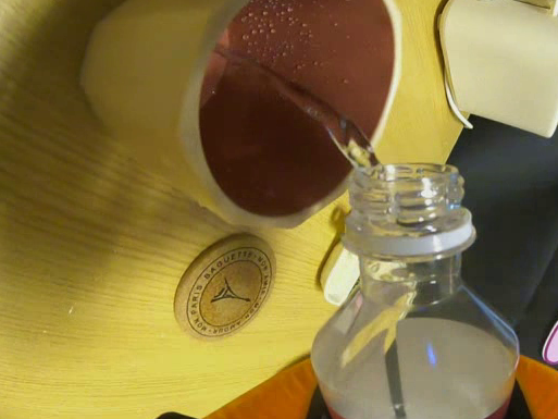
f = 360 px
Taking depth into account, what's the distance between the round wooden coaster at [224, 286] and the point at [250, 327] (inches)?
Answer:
3.4
